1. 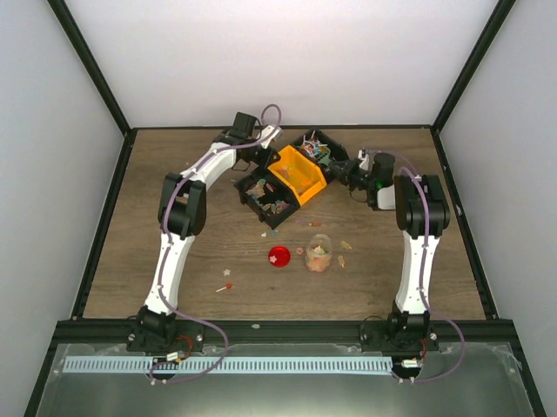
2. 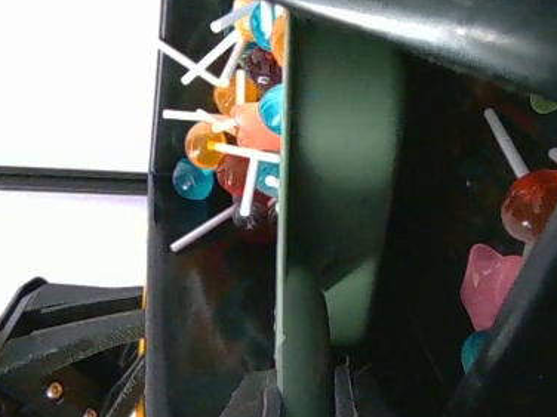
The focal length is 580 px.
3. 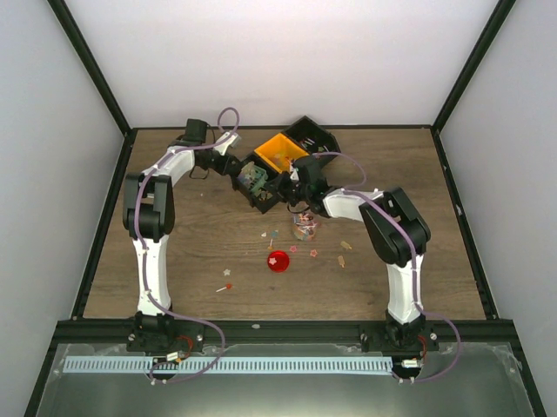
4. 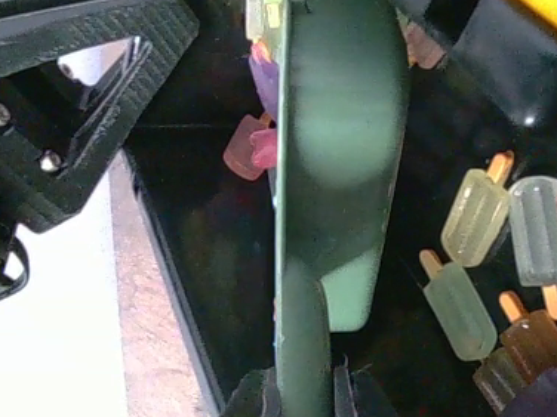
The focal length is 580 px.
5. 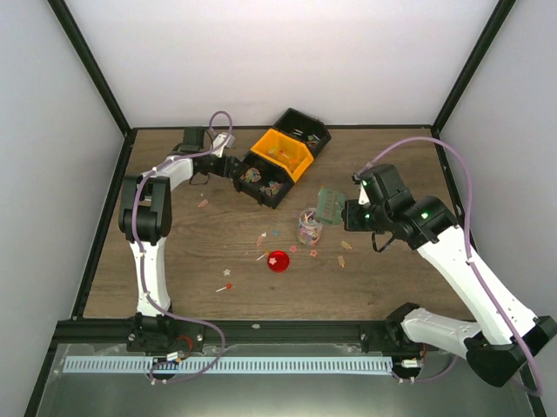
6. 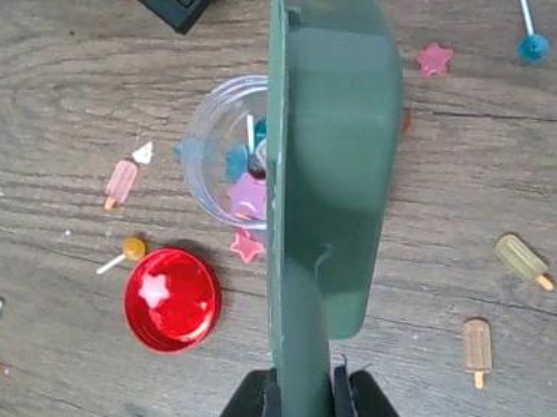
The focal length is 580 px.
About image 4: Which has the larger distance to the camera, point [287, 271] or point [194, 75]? Point [194, 75].
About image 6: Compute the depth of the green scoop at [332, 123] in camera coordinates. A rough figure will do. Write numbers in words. Ten centimetres.
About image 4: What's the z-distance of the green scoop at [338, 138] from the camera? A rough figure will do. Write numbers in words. Eleven centimetres.
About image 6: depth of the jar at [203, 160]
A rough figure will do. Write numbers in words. Twenty-four centimetres.
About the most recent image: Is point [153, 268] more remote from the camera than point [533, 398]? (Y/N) Y.
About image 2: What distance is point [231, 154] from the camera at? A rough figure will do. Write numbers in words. Eighteen centimetres.
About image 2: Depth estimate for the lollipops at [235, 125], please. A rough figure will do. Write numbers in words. Seventeen centimetres.
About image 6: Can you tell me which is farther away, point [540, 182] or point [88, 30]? Point [88, 30].
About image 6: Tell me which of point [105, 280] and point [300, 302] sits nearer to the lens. Point [300, 302].
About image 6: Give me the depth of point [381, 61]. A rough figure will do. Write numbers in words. Eleven centimetres.
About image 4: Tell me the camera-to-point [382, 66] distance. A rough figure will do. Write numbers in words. Ten centimetres.
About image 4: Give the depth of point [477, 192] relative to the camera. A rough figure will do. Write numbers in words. Fifteen centimetres.
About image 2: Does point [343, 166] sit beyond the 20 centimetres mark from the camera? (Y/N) N.
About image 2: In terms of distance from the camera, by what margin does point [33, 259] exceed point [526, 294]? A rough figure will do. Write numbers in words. Seventy-five centimetres.
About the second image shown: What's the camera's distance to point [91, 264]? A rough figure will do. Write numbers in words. Eighty-three centimetres.
